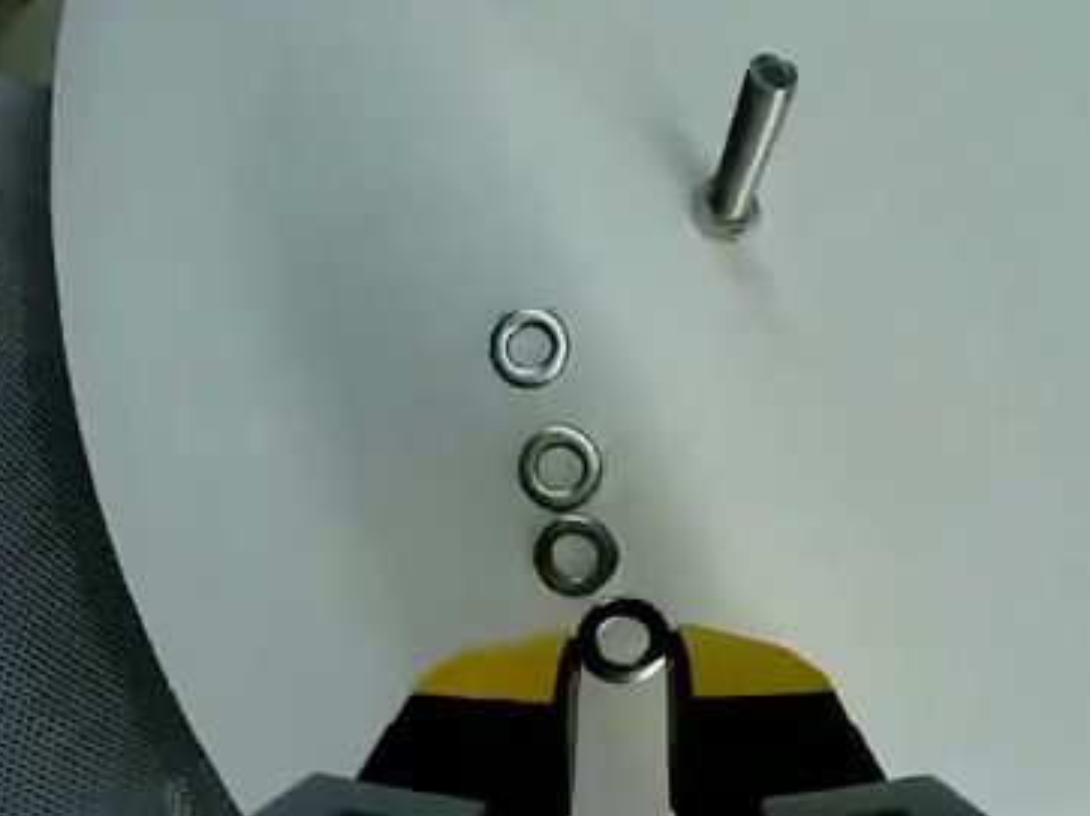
The scene depth at the washer at 552,441 is fifteen centimetres.
The span of the washer at 552,441 from edge to edge is two centimetres.
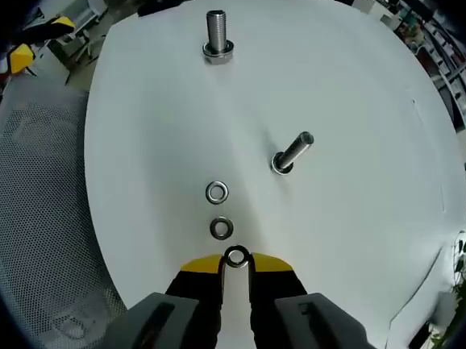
The scene depth at the silver washer at 215,184 is fourteen centimetres.
The span of the silver washer at 215,184 from edge to edge is two centimetres.
